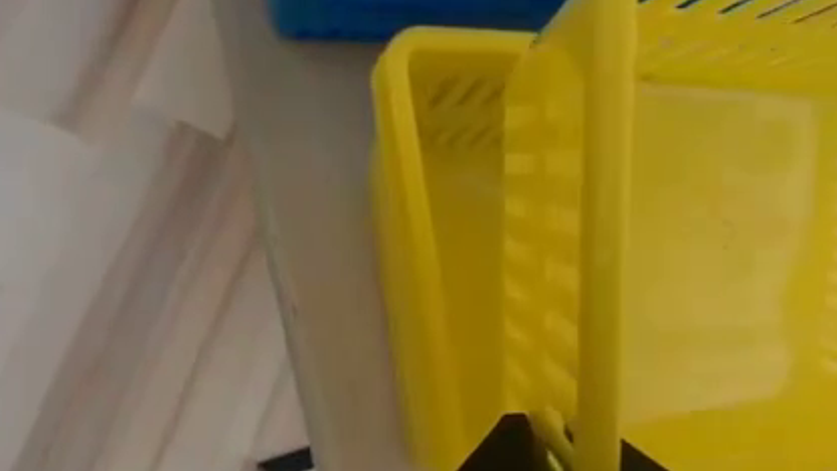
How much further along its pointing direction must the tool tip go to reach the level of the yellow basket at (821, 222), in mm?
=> About 108 mm
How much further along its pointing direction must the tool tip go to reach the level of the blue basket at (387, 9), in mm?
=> About 92 mm
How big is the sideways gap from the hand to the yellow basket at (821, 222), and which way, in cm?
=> 9 cm right
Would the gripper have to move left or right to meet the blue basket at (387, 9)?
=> Left
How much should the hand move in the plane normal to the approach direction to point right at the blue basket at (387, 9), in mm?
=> 38 mm left and 74 mm up
